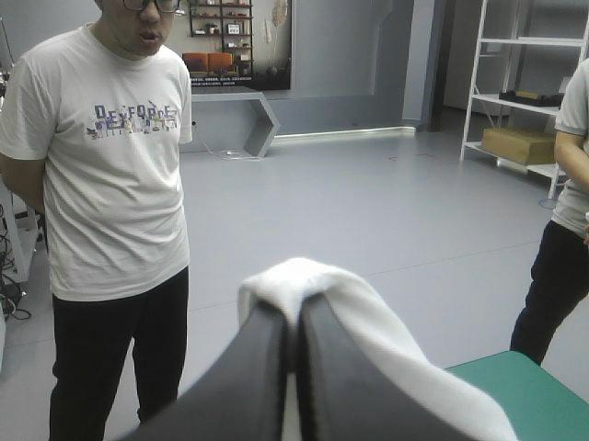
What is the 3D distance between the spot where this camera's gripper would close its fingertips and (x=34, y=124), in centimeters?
86.3

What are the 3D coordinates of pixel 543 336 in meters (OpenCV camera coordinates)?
(0.806, 0.445, 1.469)

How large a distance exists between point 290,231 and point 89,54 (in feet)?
7.207

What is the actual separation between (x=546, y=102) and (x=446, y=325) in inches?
110.80

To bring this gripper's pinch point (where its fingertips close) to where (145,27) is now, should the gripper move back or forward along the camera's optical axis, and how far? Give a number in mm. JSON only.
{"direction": "forward", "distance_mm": 711}

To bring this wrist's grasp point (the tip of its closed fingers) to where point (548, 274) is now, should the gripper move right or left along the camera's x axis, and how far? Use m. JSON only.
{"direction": "right", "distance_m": 0.782}

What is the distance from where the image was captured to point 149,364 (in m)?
1.290

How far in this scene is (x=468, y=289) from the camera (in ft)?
7.572

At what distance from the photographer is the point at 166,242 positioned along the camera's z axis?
1072mm

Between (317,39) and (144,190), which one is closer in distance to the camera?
(144,190)

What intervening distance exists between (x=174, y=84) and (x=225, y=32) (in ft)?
12.751

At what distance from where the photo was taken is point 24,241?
245.6 cm

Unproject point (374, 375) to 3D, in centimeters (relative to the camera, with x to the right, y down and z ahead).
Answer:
(1.4, 3.0, 7.6)

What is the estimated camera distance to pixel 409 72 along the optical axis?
5.310 m

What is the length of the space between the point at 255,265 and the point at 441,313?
0.992m

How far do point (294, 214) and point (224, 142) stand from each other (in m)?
1.863

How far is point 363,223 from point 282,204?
25.56 inches

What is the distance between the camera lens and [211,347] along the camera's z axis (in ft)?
6.163

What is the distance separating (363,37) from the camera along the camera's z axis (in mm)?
5010

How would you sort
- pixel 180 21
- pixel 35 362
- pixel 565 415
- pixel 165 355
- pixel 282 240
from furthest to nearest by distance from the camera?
1. pixel 180 21
2. pixel 282 240
3. pixel 35 362
4. pixel 165 355
5. pixel 565 415

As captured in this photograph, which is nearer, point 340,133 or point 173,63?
point 173,63

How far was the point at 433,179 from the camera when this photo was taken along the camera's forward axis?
3.952 meters

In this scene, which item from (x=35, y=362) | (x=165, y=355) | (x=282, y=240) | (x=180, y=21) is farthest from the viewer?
(x=180, y=21)

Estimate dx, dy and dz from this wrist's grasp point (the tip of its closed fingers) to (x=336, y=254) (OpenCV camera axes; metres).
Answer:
(0.263, 0.302, 2.527)

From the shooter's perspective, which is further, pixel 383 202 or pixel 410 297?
pixel 383 202

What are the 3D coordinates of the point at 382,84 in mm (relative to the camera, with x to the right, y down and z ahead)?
(1054, -1317, 5263)

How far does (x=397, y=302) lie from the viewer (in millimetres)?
2190
